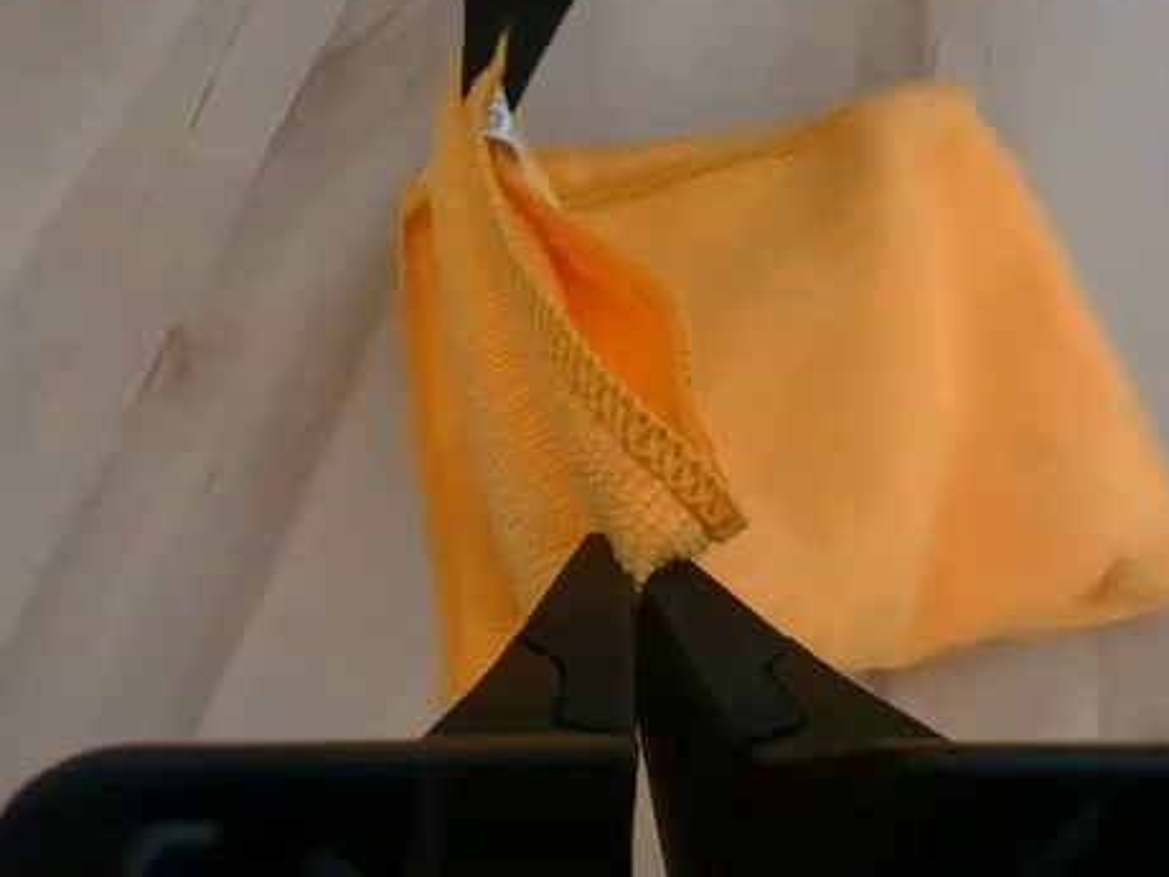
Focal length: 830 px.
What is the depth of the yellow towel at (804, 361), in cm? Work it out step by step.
Real size ≈ 16.4 cm
Edges: (411, 385), (1104, 343)
Size in pixels = √((1104 − 411)² + (385 − 343)²) = 694 px
Distance = focal length × real size ÷ size in pixels = 830 × 16.4 ÷ 694 = 19.6 cm
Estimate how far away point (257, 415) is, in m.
0.196
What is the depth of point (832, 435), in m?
0.177
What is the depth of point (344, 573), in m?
0.180
